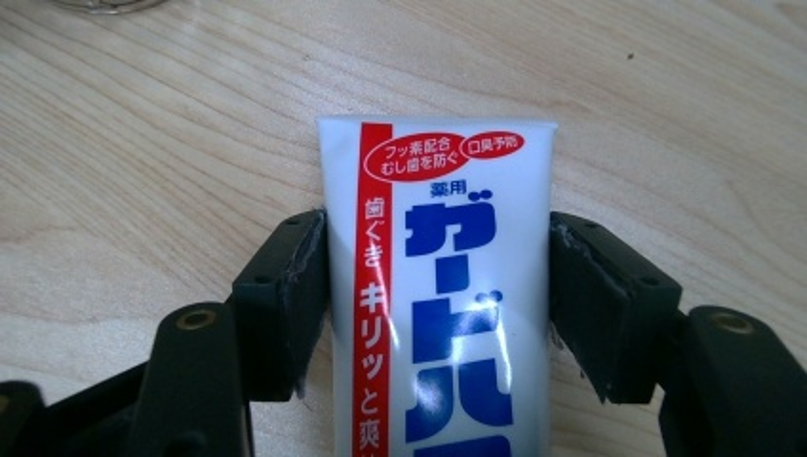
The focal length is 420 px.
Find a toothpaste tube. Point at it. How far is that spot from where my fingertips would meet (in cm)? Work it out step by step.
Where the fingertips would meet: pixel (435, 252), depth ≈ 11.2 cm
Toothpaste tube: pixel (438, 181), depth ≈ 9.3 cm
Ahead = object depth − fingertip depth = 9.3 − 11.2 = -1.9 cm
Right of the fingertips ≈ -0.1 cm
Down from the fingertips ≈ -1.7 cm
Total distance = √(ahead² + right² + down²) = √((-1.9)² + (-0.1)² + (-1.7)²) = 2.6 cm
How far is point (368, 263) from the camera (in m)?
0.09
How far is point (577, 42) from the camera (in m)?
0.12
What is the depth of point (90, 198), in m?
0.11
